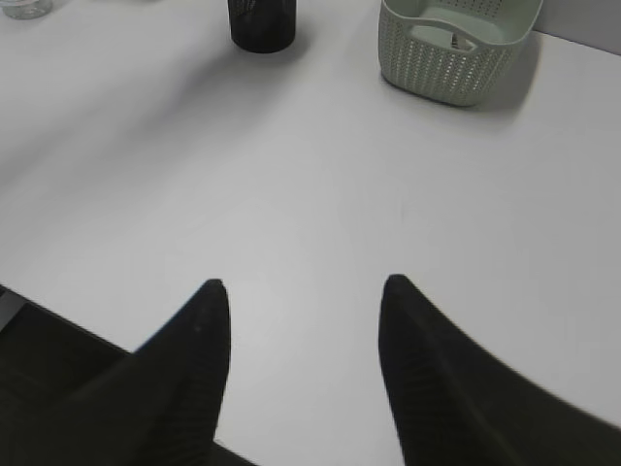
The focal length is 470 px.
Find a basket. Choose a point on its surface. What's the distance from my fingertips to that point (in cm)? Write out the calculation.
Where the fingertips would meet: pixel (307, 315), depth ≈ 12.1 cm
Basket: pixel (441, 69), depth ≈ 47.8 cm
Forward = object depth - fingertip depth = 47.8 - 12.1 = 35.7 cm
Right of the fingertips ≈ 13.0 cm
Down from the fingertips ≈ -17.1 cm
Total distance = √(forward² + right² + down²) = √(35.7² + 13.0² + (-17.1)²) = 41.7 cm
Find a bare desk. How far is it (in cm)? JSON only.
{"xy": [310, 193], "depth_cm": 43.9}
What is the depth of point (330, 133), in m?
0.485
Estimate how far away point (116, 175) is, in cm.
44.2
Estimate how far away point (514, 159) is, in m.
0.475
